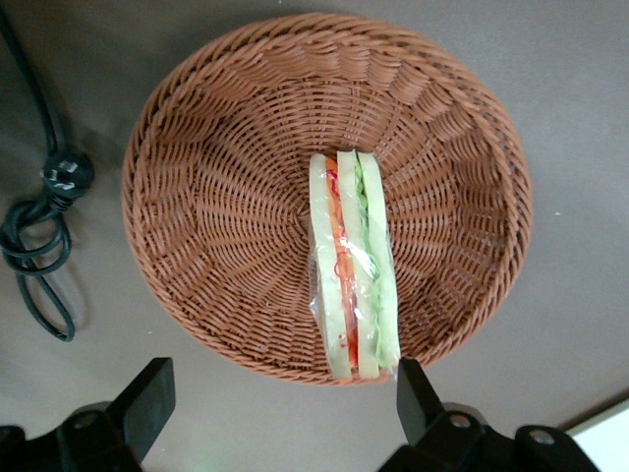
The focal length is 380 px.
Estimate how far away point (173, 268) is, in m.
0.320
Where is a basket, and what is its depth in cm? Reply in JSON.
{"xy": [198, 196], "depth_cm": 31.8}
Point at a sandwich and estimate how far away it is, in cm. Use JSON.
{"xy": [352, 265], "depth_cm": 24.7}
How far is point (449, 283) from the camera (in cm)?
31.5
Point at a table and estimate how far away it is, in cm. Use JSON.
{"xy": [80, 88], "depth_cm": 29.3}
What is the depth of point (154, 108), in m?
0.246
